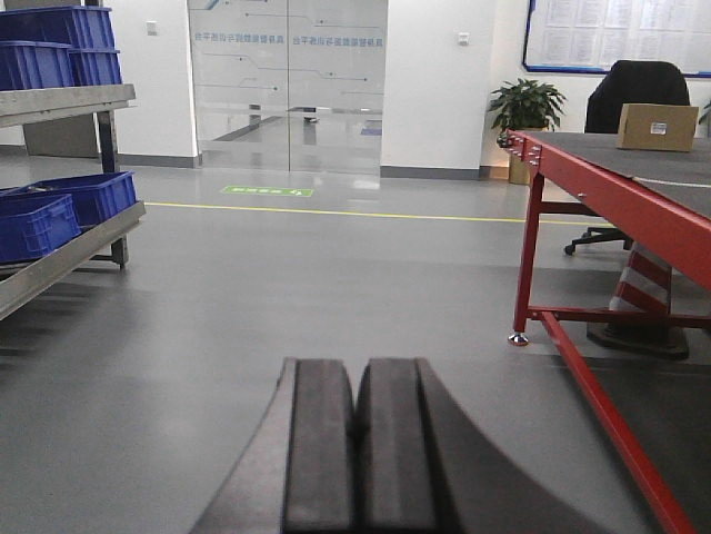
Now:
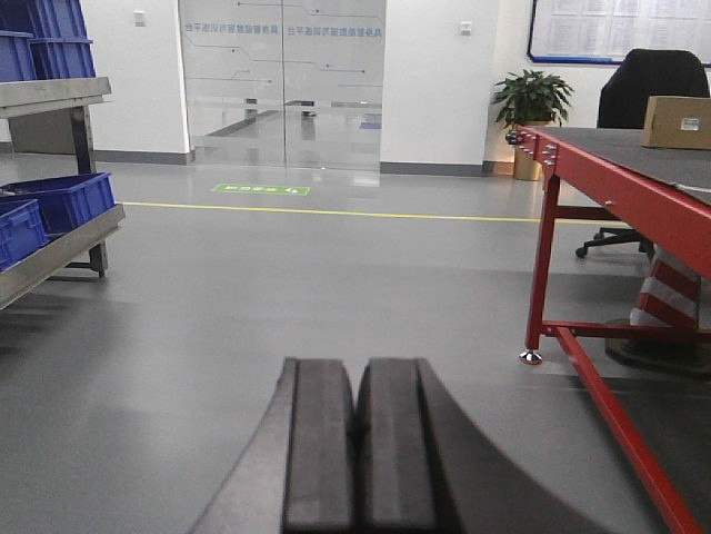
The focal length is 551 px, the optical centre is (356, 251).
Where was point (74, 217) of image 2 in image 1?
[103, 211]
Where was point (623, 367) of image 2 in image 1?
[602, 348]
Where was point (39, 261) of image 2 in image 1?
[74, 249]
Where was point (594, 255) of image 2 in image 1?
[582, 252]
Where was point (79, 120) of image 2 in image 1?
[105, 123]
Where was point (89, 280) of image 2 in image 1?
[111, 272]
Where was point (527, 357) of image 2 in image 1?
[514, 339]
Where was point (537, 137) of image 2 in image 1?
[524, 140]
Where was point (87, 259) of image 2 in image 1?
[109, 252]
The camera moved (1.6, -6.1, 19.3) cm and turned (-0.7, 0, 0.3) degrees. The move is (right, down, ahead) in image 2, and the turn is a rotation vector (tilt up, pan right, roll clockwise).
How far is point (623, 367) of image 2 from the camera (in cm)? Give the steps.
Match in image 1: (602, 348)
Lens distortion: small
With the camera's turn undone = (602, 348) rotated by (0.7, 0, -0.3) degrees = (602, 340)
Shift in y = 340 − 367 = -27 px
Pixels from centre = 340 − 251 = 89 px
Depth = (focal length × move down − pixels from centre × move ahead) ÷ shift = (551 × (-6.1) − 89 × 19.3) ÷ (-27) = (-3361.1 − 1717.7) ÷ (-27) = -5078.8 ÷ (-27) = 188.1 cm
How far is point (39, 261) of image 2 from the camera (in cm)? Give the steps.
Match in image 1: (74, 249)
Lens distortion: small
With the camera's turn undone = (74, 249) rotated by (0.7, 0, -0.3) degrees = (74, 244)
Shift in x = 74 − 39 = 35 px
Pixels from centre = 74 − 356 = -282 px
Depth = (focal length × move right − pixels from centre × move ahead) ÷ shift = (551 × 1.6 − (-282) × 19.3) ÷ 35 = (881.6 − (-5442.6)) ÷ 35 = 6324.2 ÷ 35 = 180.7 cm
